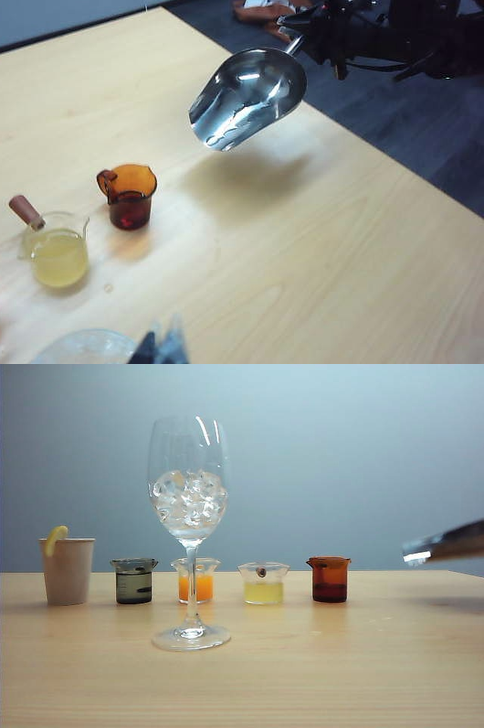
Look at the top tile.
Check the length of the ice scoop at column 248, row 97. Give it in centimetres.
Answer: I'd guess 16.7 centimetres.
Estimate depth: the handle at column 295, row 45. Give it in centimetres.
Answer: About 59.0 centimetres from the camera.
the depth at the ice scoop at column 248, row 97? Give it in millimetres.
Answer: The camera is 534 millimetres from the ice scoop at column 248, row 97.
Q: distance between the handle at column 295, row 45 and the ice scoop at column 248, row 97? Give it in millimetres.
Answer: About 124 millimetres apart.
